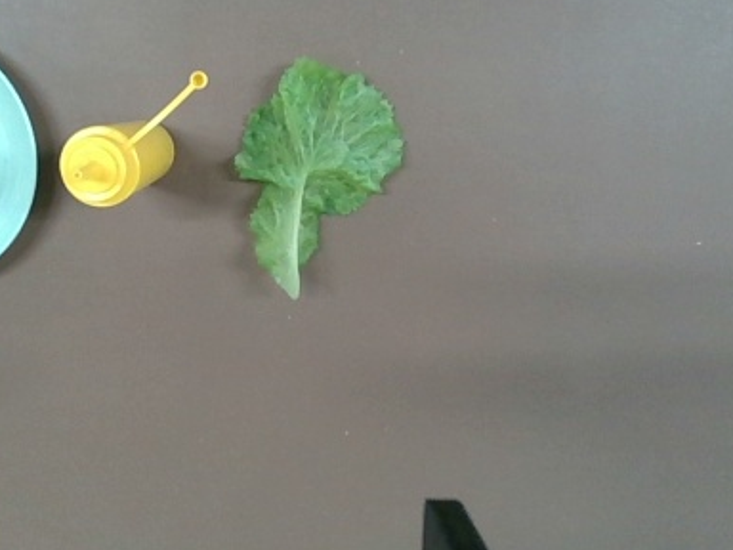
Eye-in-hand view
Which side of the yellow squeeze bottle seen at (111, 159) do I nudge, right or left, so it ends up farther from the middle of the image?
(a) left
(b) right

b

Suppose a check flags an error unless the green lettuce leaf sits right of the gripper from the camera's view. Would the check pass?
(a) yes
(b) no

a

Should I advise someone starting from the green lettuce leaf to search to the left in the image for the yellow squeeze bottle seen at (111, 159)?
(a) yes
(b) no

a

